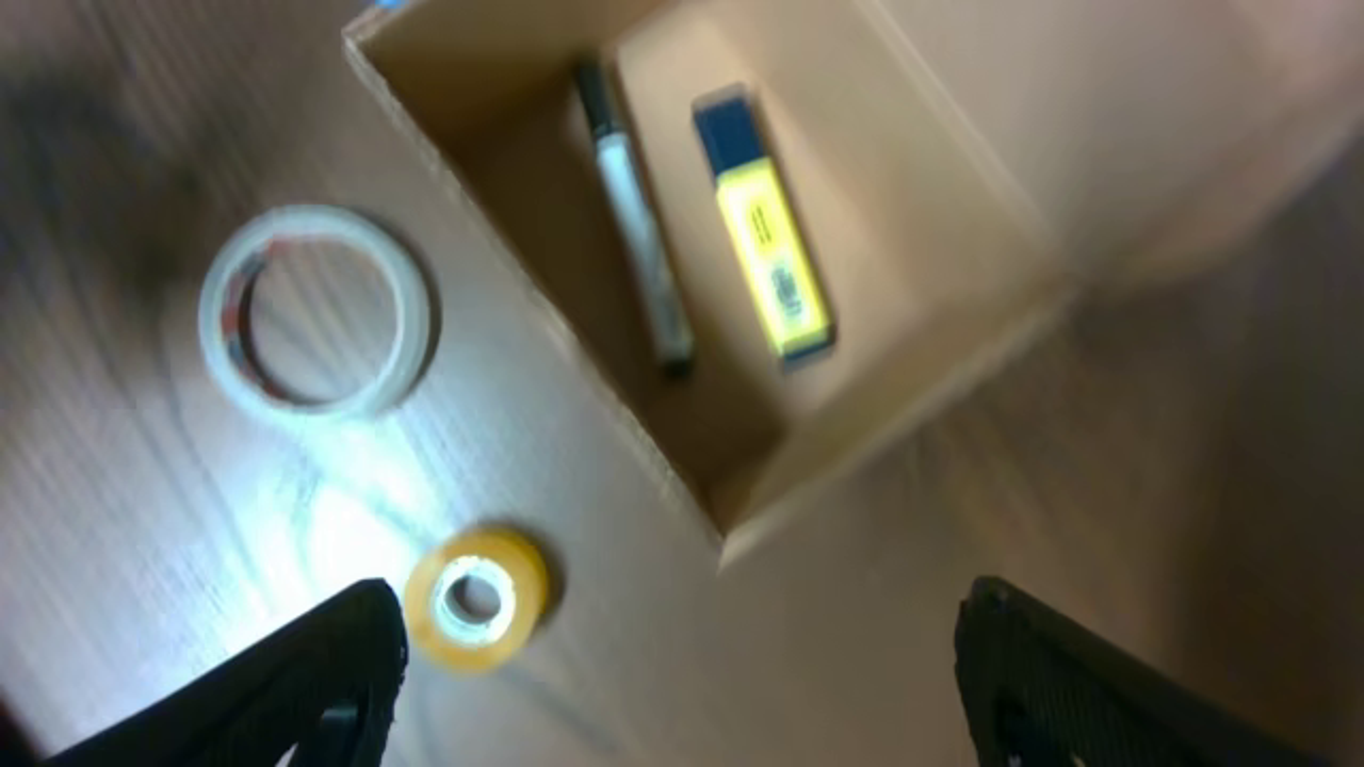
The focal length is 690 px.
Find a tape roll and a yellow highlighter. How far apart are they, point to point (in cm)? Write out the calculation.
Tape roll: at (301, 222), depth ≈ 29.3 cm
Yellow highlighter: at (774, 258), depth ≈ 29.0 cm
Gap in the image plane ≈ 20.1 cm
Depth gap = 29.3 - 29.0 = 0.3 cm
Distance = √(gap in the image plane² + depth gap²) = √(20.1² + 0.3²) = 20.1 cm
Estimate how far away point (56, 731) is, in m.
0.30
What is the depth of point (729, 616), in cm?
30.1
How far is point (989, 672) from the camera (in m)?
0.09
